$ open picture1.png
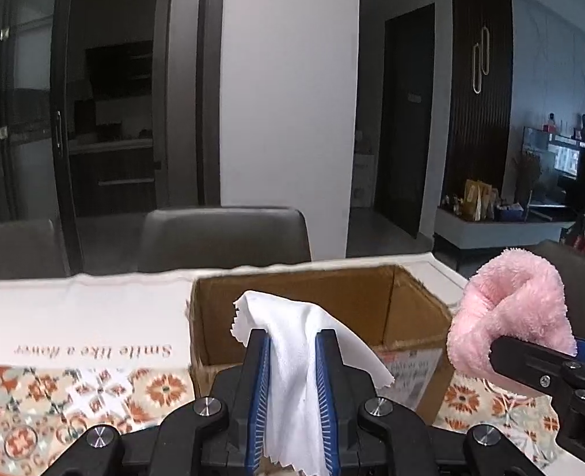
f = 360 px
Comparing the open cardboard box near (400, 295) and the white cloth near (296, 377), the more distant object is the open cardboard box.
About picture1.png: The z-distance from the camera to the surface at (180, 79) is 4.6 ft.
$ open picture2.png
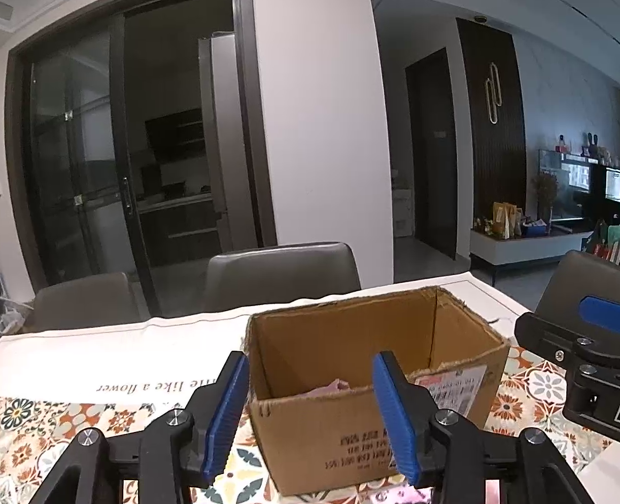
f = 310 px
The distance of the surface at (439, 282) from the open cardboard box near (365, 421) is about 1.9 ft.
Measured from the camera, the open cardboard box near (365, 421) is 0.7 ft away.
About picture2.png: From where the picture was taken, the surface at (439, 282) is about 2.4 ft away.
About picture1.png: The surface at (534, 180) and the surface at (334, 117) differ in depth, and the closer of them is the surface at (334, 117).
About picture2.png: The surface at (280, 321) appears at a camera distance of 1.1 ft.
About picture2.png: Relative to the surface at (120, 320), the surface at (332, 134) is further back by 2.3 ft.
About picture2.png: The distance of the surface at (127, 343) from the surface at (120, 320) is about 0.5 ft.
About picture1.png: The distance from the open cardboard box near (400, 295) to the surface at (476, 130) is 8.5 ft.
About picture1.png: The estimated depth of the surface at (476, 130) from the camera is 8.0 ft.
